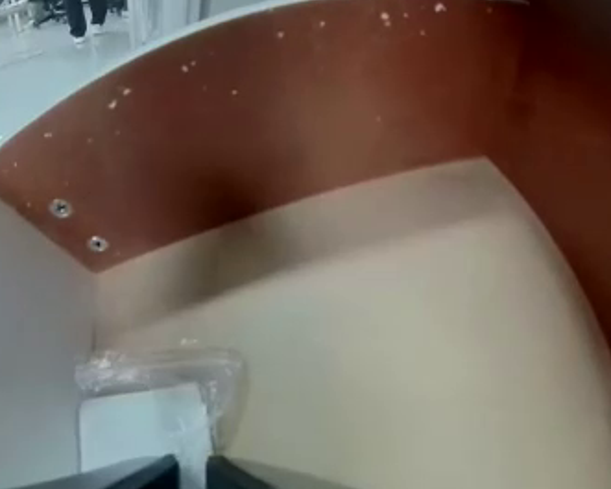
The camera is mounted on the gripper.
What is the true 3D distance from pixel x=301, y=467 to pixel x=375, y=246 in cm? Roughly is fine. Don't use digits.

Ten centimetres

What's the distance to pixel x=17, y=268 from the camera position in cm? Roughly is fine. Don't use digits.

Nine centimetres

So how far is pixel x=357, y=119 from pixel x=52, y=141 in cm? Roughly is fine. Don't use digits.

Thirteen centimetres

What's the depth of pixel x=301, y=467 in this frame in cm? Roughly is fine. Don't use digits.

Nine centimetres

What's the camera depth reading for pixel x=357, y=119 in cm? Roughly is fine. Don't use digits.

Thirteen centimetres

Depth to pixel x=375, y=246, please. Measure in cm. Roughly is fine. Don't use digits.

Fourteen centimetres

Is pixel x=395, y=222 more in the foreground than pixel x=379, y=85? Answer yes or no.

No

Would you say pixel x=52, y=141 sits under 5 centimetres away from the camera? Answer yes or no.

No

